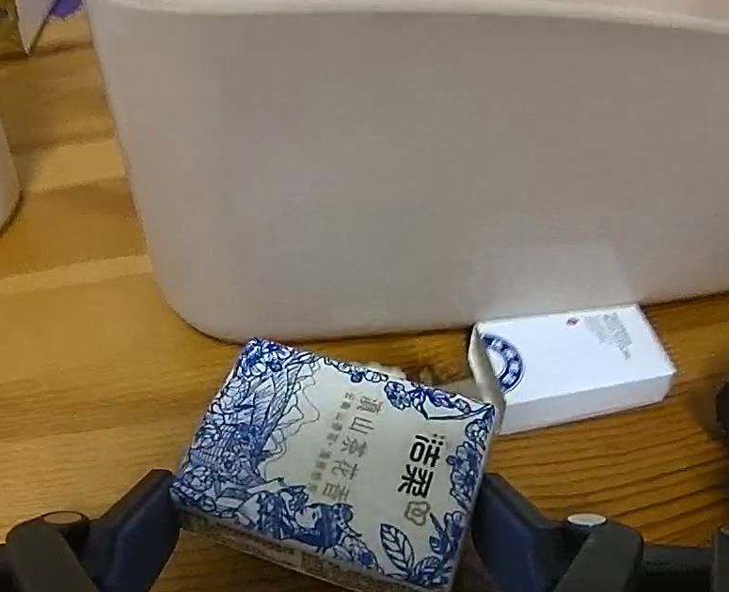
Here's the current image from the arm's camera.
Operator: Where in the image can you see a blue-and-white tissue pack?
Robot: (337,458)
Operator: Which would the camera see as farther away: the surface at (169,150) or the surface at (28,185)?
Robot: The surface at (28,185).
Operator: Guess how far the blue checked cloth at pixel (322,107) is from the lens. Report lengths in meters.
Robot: No blue checked cloth in view.
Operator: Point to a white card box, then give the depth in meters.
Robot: (572,364), 0.202 metres
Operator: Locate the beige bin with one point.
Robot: (478,157)
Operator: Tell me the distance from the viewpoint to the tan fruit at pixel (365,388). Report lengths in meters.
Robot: Not found.
